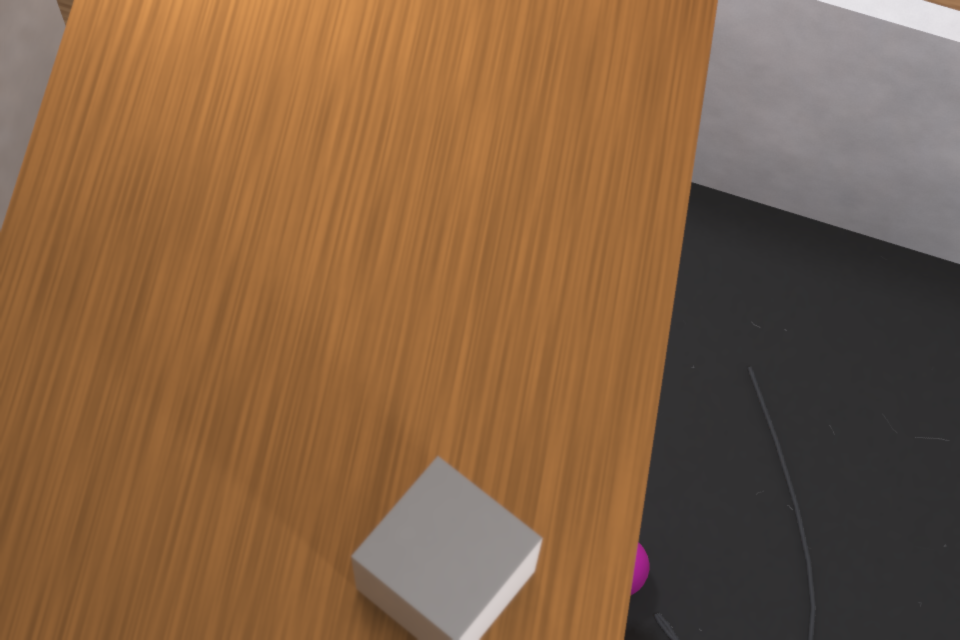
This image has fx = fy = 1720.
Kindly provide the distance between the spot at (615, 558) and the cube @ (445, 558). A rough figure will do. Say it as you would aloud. six centimetres
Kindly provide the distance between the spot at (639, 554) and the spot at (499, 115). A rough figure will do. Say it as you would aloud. sixty-two centimetres
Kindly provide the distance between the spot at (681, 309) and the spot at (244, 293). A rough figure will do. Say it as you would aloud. seventy-three centimetres
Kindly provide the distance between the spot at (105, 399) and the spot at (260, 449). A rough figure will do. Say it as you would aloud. four centimetres
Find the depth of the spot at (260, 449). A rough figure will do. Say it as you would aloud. forty-five centimetres
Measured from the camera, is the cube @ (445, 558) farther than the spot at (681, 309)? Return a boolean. false
